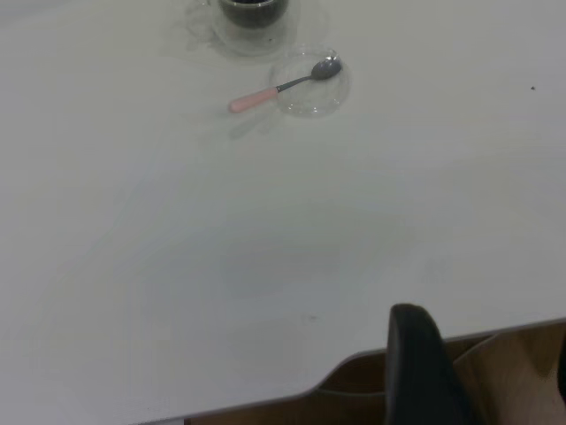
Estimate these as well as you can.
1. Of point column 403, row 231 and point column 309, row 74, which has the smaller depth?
point column 403, row 231
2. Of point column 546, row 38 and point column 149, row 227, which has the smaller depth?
point column 149, row 227
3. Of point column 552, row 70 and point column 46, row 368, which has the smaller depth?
point column 46, row 368
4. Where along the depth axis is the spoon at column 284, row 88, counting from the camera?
23.2 in
